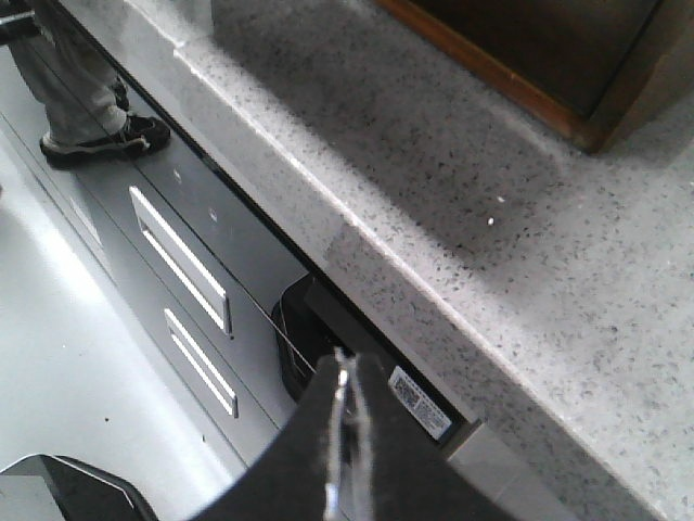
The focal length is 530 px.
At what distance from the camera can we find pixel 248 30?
0.285 meters

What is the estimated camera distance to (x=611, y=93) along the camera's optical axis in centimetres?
23.3

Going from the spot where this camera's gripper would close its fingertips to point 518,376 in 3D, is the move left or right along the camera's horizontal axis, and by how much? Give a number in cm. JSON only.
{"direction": "right", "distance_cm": 5.6}

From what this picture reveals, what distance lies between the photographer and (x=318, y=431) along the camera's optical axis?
82mm

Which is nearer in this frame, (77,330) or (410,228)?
(410,228)

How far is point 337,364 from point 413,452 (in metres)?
0.032

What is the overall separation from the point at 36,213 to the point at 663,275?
136.4 cm

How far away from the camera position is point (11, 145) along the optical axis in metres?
1.371

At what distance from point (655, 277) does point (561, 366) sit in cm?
6.5

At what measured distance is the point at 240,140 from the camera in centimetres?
25.9

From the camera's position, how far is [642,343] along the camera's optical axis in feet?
0.638

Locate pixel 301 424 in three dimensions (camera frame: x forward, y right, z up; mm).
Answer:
(84, -8, -28)

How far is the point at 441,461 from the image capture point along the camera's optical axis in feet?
0.244

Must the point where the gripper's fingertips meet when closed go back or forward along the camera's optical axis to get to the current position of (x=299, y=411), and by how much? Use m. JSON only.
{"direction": "back", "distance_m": 0.029}

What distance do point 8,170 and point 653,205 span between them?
148.1 cm

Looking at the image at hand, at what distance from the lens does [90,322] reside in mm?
1113

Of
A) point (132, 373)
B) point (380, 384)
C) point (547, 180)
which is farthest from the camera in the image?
point (132, 373)

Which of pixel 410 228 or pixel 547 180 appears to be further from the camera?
pixel 547 180

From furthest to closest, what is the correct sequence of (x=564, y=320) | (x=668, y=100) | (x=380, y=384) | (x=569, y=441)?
(x=668, y=100), (x=564, y=320), (x=569, y=441), (x=380, y=384)

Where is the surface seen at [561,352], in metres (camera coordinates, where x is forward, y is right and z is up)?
(0.188, 0.074, -0.036)

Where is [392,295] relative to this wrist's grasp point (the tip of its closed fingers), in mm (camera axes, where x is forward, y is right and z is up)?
(100, 16, 13)

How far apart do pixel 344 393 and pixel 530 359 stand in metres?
0.112

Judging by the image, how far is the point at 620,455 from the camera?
0.550ft

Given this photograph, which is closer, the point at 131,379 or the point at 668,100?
the point at 668,100

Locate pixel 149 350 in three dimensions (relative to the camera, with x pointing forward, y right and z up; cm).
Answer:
(108.2, -41.0, -20.4)

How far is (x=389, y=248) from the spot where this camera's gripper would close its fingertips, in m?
0.099
